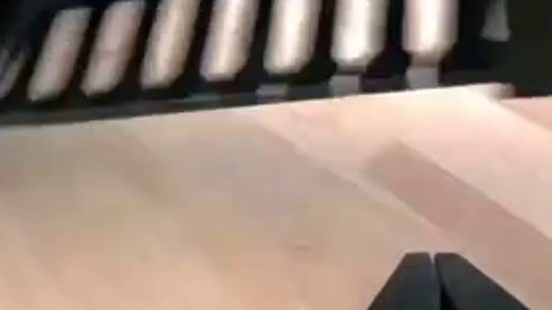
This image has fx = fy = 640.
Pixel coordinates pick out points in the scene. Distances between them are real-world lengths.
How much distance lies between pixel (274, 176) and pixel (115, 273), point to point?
0.05 m
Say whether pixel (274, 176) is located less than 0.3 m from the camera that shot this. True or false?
True
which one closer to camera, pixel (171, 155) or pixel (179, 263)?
Pixel (179, 263)
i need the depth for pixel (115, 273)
0.16 m
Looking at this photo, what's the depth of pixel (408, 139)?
0.17 m
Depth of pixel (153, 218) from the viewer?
0.17 m
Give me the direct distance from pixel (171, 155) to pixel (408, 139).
0.07 m
